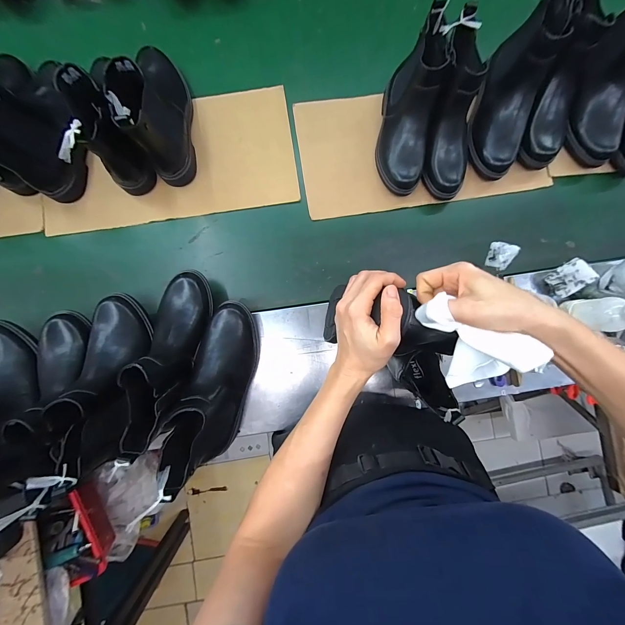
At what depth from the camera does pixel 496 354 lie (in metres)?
0.28

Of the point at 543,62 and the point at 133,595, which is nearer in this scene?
the point at 543,62

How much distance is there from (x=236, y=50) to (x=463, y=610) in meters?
0.93

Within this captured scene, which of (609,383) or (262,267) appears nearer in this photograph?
(609,383)

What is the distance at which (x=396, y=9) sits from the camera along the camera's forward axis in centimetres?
65.4

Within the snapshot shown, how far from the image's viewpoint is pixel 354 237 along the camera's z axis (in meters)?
0.59

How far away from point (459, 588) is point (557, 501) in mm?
1983

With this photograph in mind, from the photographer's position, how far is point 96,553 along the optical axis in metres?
0.66

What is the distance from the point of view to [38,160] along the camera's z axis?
1.681 feet

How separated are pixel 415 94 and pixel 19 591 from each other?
125.2 centimetres

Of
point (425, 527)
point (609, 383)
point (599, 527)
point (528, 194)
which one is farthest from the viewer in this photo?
point (599, 527)

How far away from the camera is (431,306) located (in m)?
0.29

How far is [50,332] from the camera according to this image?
494 mm

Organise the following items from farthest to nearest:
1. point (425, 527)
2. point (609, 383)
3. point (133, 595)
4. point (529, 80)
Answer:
point (133, 595)
point (529, 80)
point (609, 383)
point (425, 527)

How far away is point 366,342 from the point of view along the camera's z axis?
297 mm

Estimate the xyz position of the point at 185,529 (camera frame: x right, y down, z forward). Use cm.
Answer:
(-57.5, 97.8, 128.8)

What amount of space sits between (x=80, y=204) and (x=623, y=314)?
3.351 feet

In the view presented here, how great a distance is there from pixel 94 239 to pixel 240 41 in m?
0.54

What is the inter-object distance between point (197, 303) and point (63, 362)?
0.777 ft

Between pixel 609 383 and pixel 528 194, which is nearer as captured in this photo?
pixel 609 383

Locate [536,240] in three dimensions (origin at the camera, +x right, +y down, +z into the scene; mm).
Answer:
(478, -154, 610)

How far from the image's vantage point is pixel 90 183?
0.59 m

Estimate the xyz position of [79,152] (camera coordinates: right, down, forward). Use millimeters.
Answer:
(-464, -320, 570)
